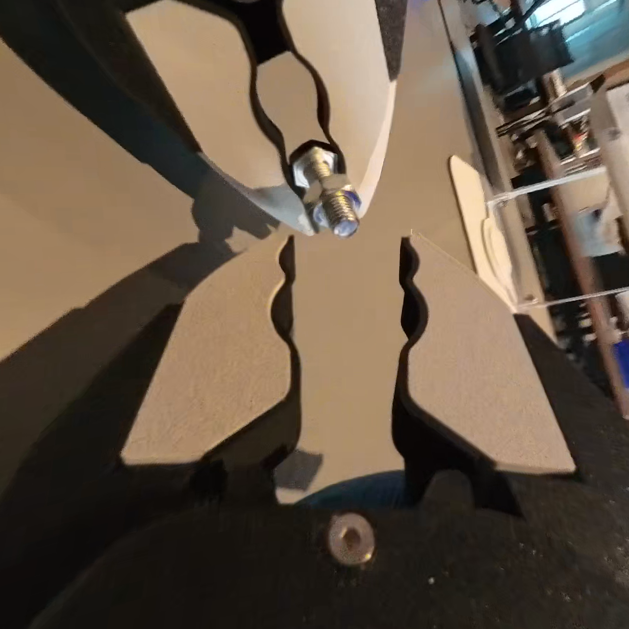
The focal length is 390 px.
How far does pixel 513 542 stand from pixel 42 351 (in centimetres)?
11.5

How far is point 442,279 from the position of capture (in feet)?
0.34

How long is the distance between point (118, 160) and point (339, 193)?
0.08 metres

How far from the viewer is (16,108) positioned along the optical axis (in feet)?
0.38

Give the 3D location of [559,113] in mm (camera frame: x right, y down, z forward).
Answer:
(2254, -1858, 3203)

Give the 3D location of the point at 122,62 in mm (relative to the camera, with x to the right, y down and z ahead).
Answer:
(-53, -71, 106)

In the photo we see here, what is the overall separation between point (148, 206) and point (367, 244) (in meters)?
0.14

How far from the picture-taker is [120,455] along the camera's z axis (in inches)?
2.70

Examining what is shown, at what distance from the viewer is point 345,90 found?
0.12m

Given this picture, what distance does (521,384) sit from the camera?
0.249 ft

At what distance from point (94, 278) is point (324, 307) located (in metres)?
0.11

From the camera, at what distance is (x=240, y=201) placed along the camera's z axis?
0.17 m

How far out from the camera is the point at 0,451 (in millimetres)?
104

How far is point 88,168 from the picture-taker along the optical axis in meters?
0.13

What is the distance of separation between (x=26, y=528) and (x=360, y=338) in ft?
0.57

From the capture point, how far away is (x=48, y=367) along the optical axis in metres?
0.11

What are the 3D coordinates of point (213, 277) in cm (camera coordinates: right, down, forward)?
(-2.5, -1.1, 10.4)
